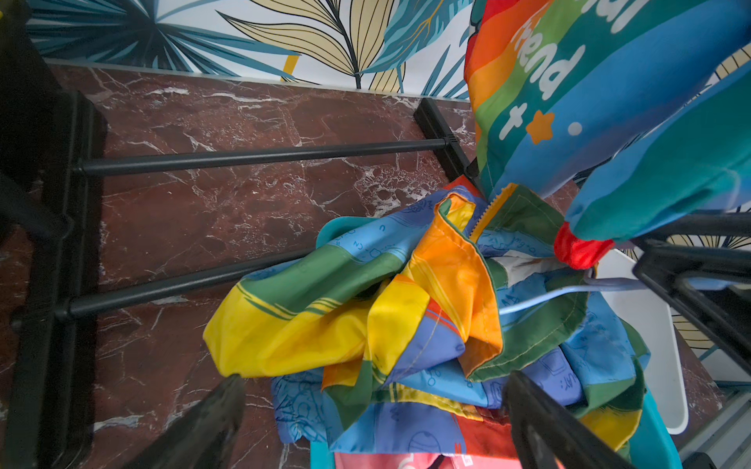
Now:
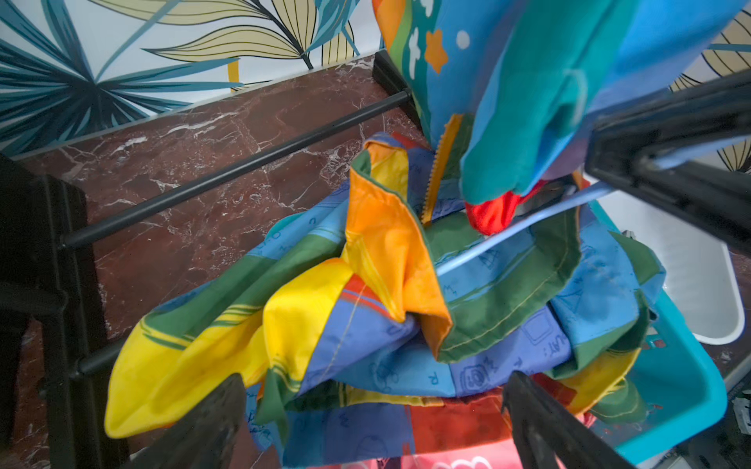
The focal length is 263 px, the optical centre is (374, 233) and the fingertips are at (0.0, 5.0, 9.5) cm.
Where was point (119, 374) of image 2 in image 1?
[226, 327]
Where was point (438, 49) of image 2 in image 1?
[545, 126]
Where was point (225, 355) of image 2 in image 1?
[312, 335]
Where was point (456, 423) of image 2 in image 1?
[496, 437]
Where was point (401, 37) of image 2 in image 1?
[497, 103]
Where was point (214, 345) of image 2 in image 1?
[307, 326]
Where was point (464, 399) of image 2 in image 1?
[499, 420]
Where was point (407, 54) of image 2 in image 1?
[504, 119]
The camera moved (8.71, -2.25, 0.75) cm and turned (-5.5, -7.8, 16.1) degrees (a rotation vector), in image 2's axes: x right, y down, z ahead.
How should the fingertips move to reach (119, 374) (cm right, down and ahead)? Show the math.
In image 1: (226, 327)
Lens distortion: small
Corrected for the turn = (226, 327) rotated by (5.5, 7.8, -16.1) degrees = (299, 324)
Disparity in x = 299 - 119 = 180 px
Pixels from centre = 299 - 374 = -75 px
Depth = (focal length · move right - pixels from centre · move ahead) / disparity = (263 · 8.71 - (-75) · 0.75) / 180 = (2290.73 - (-56.25)) / 180 = 2346.98 / 180 = 13.0 cm
Right of the camera ≈ -12.7 cm
Down from the camera ≈ 6.5 cm
From the fingertips = (right, down, depth) - fingertips = (-12.7, 6.5, 13.0) - (0.0, 5.0, 9.5) = (-12.7, 1.5, 3.5) cm
Between the fingers? no
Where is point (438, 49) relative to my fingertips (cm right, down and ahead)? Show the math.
In image 1: (545, 126)
Lens distortion: small
Corrected for the turn = (545, 126) rotated by (5.5, 7.8, -16.1) degrees = (565, 26)
Disparity in x = 565 - 438 = 127 px
Pixels from centre = 565 - 374 = 191 px
Depth = (focal length · move right - pixels from centre · move ahead) / disparity = (263 · 8.71 - 191 · 0.75) / 127 = (2290.73 - 143.25) / 127 = 2147.48 / 127 = 16.9 cm
Right of the camera ≈ 4.1 cm
Down from the camera ≈ -11.1 cm
From the fingertips = (right, down, depth) - fingertips = (4.1, -11.1, 16.9) - (0.0, 5.0, 9.5) = (4.1, -16.1, 7.4) cm
Between the fingers? no
